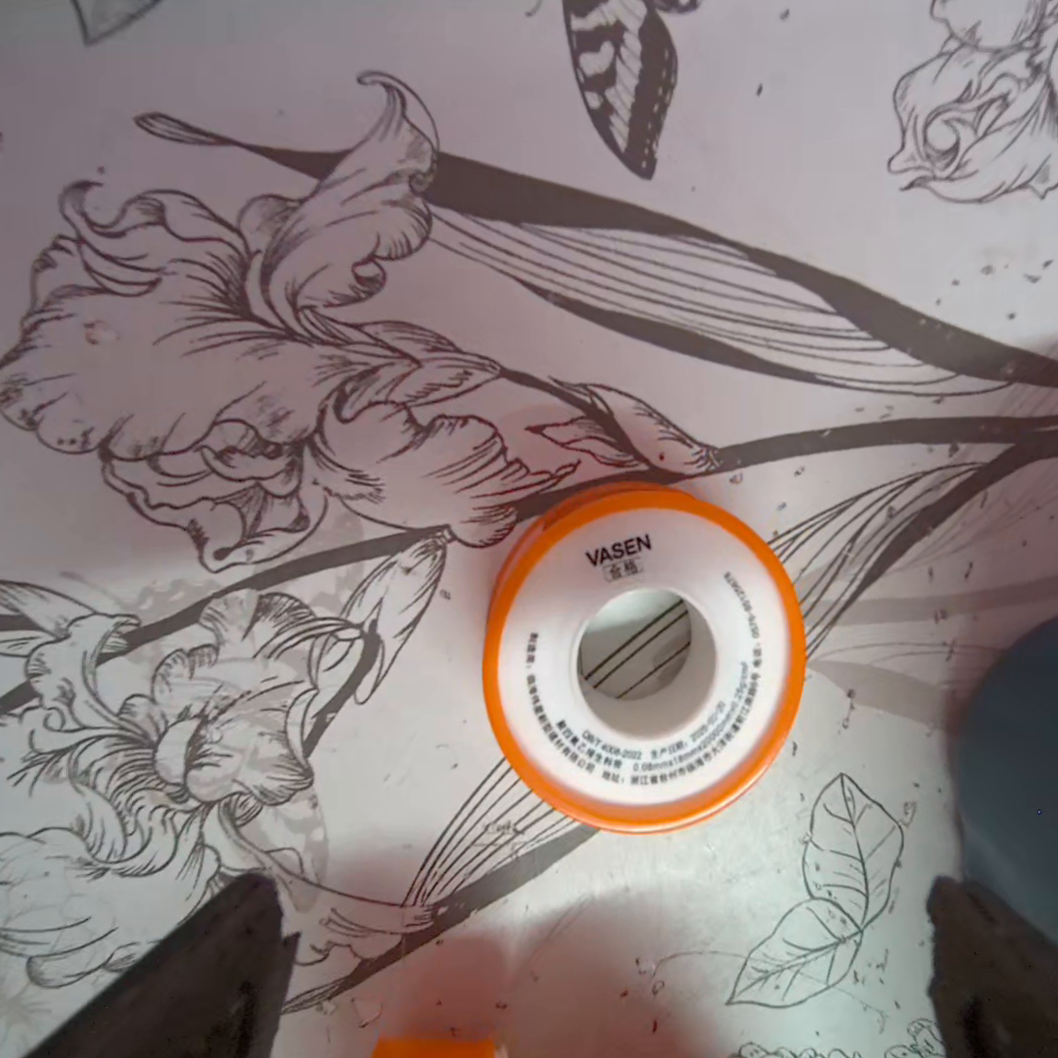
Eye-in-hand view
The sealing tape at pixel (638,765) less wide than 3 cm? Return a boolean.
False
